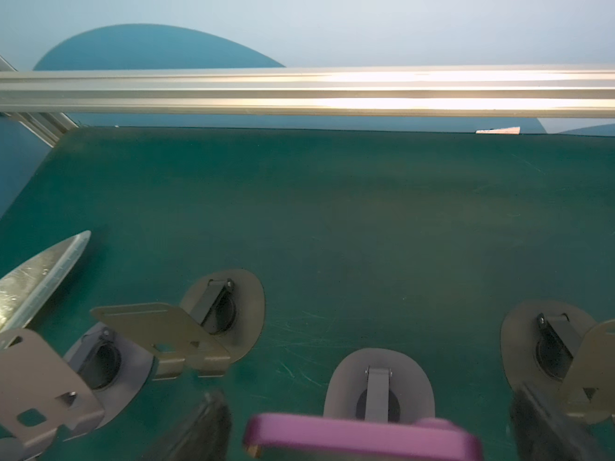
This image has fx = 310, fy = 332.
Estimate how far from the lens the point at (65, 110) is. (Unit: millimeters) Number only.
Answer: 404
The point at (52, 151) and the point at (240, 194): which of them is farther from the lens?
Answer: point at (52, 151)
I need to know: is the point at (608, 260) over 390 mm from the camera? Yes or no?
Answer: no
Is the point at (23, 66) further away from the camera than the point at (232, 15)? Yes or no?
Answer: yes
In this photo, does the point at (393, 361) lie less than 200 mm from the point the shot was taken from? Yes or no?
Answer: no
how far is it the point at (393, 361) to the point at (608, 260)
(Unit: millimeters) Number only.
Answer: 205
